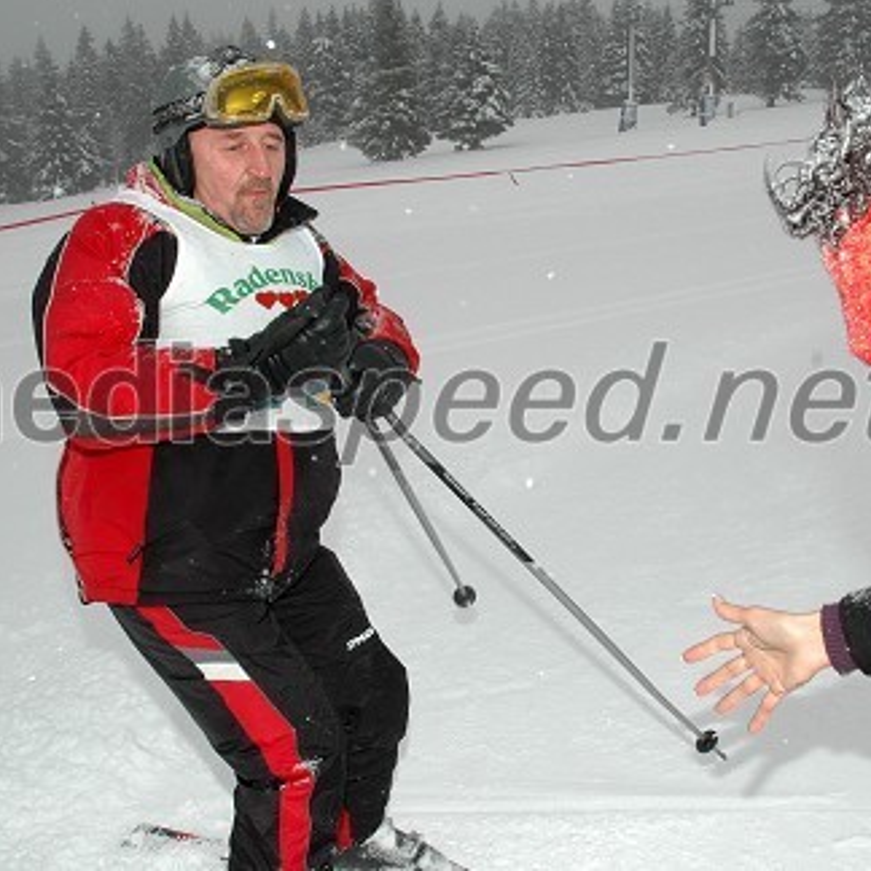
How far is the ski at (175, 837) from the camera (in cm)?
332.2
